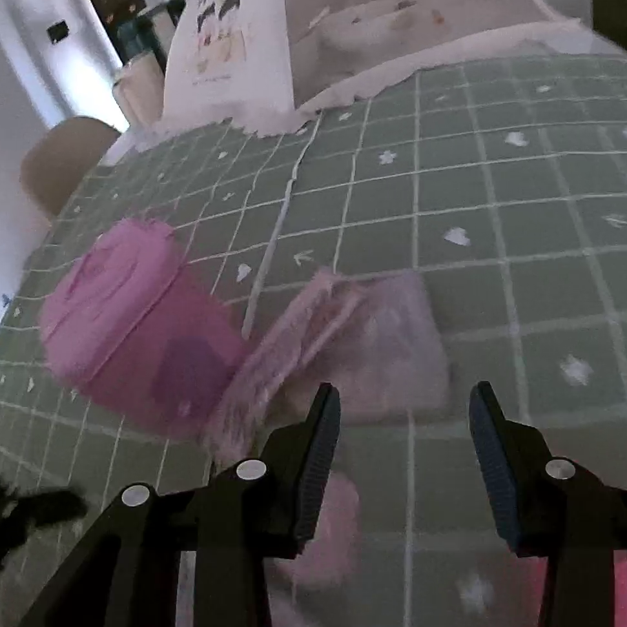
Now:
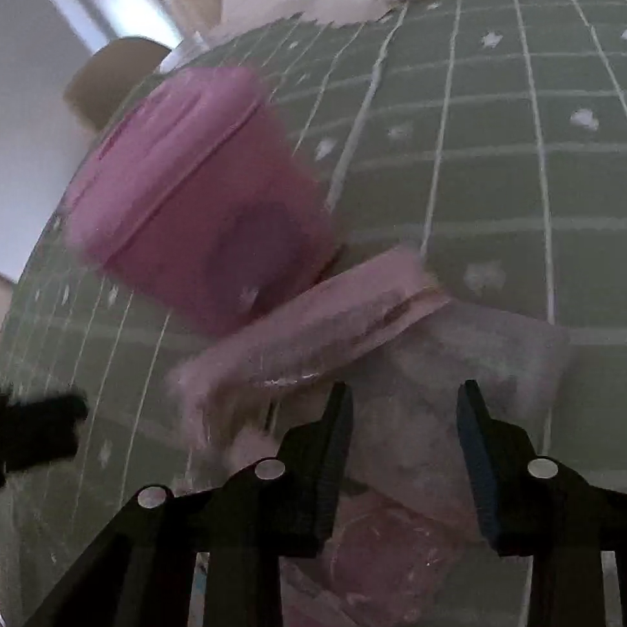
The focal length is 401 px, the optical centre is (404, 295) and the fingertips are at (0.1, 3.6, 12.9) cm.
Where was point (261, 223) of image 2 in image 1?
[191, 354]
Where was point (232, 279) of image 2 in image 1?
[172, 394]
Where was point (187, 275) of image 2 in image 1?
[138, 393]
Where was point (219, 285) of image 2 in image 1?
[161, 402]
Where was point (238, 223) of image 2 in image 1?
[175, 354]
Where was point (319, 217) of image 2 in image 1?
[237, 341]
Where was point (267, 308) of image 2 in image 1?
[200, 413]
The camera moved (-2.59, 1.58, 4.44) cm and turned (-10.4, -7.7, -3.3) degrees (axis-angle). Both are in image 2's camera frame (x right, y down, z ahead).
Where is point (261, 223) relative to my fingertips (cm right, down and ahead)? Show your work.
Same point in image 1: (191, 354)
Lens distortion: too large to triangulate
Estimated depth: about 12.2 cm
Right of the camera: about -4.6 cm
Down from the camera: about -2.3 cm
Offset = (right, down, depth) - fingertips = (-4.6, -2.3, 12.2) - (0.1, 3.6, 12.9) = (-4.7, -5.9, -0.7) cm
Would closing now pinch that exact spot? no
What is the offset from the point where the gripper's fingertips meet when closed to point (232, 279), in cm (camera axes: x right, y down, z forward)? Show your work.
Same point in image 1: (172, 394)
Lens distortion: too large to triangulate
Estimated depth: about 12.4 cm
Right of the camera: about -5.7 cm
Down from the camera: about -0.5 cm
Offset = (right, down, depth) - fingertips = (-5.7, -0.5, 12.4) - (0.1, 3.6, 12.9) = (-5.8, -4.1, -0.5) cm
Would closing now pinch that exact spot? no
